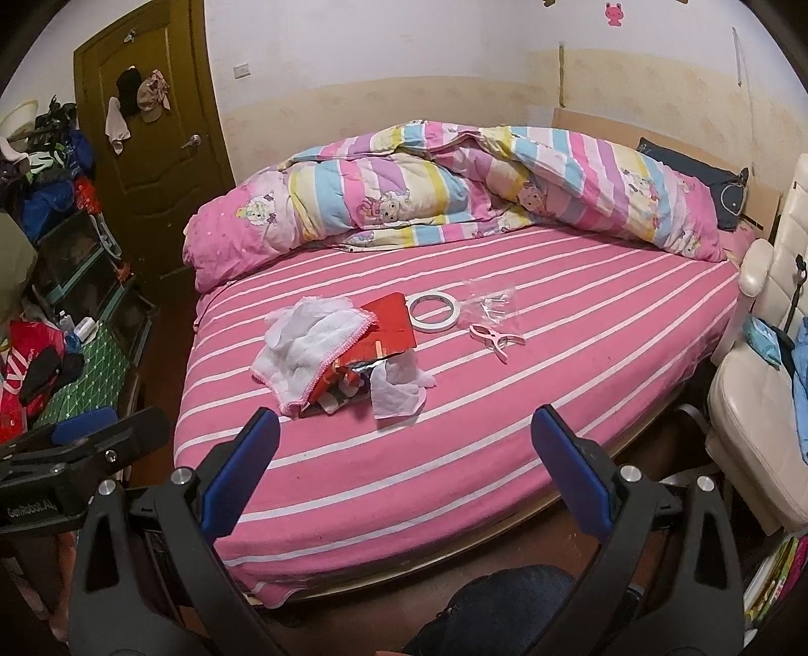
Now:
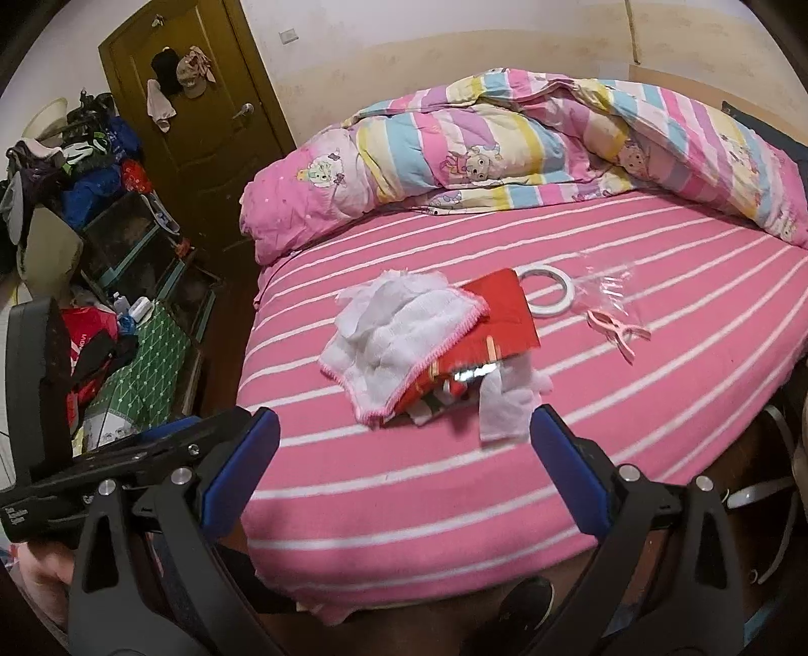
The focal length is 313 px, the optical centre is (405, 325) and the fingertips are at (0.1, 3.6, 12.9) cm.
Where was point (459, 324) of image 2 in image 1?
[355, 332]
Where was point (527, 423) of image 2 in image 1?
[413, 407]
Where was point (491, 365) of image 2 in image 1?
[378, 361]
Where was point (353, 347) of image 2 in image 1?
[277, 356]
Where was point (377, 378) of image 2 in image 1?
[296, 377]
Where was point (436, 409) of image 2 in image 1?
[342, 400]
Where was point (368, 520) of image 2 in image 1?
[291, 491]
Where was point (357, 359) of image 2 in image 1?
[280, 365]
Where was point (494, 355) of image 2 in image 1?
[381, 354]
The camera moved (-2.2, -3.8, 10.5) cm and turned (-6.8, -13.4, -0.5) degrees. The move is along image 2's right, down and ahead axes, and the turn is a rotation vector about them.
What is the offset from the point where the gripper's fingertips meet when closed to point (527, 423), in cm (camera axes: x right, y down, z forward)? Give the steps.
Same point in image 1: (413, 407)
Lens distortion: too large to triangulate
Depth by eye ≈ 28.0 cm
Right of the camera ≈ 12.1 cm
Down from the camera ≈ 9.7 cm
Offset = (right, down, depth) - fingertips = (12.1, 9.7, 28.0) - (0.1, 3.6, 12.9) = (12.0, 6.1, 15.1) cm
Between the fingers? no
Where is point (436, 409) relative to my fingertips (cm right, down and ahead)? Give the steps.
Same point in image 1: (342, 400)
Lens distortion: small
Without the rotation = (342, 400) rotated by (6.8, 13.4, 0.5) degrees = (416, 360)
Parallax in y = 360 - 409 = -49 px
Pixels from centre = 360 - 325 = 35 px
Depth = (focal length × move down - pixels from centre × move ahead) / parallax = (313 × (-3.8) - 35 × 10.5) / (-49) = (-1189.4 - 367.5) / (-49) = -1556.9 / (-49) = 31.8 cm
Right of the camera ≈ 3.3 cm
Down from the camera ≈ 8.8 cm
Offset = (right, down, depth) - fingertips = (3.3, 8.8, 31.8) - (0.1, 3.6, 12.9) = (3.2, 5.2, 18.9) cm
Between the fingers? no
